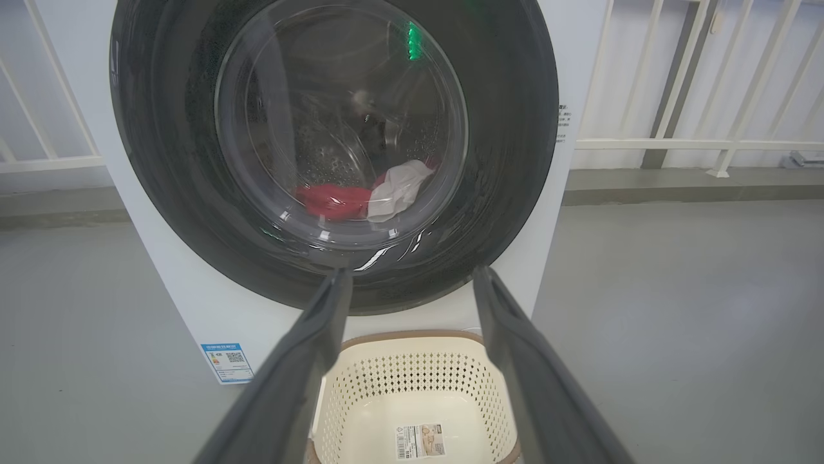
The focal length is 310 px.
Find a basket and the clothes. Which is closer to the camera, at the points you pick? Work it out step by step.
Basket: pixel (412, 380), depth ≈ 58.5 cm
Clothes: pixel (360, 196), depth ≈ 51.0 cm
Depths: 51.0 < 58.5
Answer: clothes
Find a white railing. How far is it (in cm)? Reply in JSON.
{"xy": [675, 141], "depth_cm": 125.0}
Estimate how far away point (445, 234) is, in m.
0.412
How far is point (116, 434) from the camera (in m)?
0.538
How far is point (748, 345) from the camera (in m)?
0.674
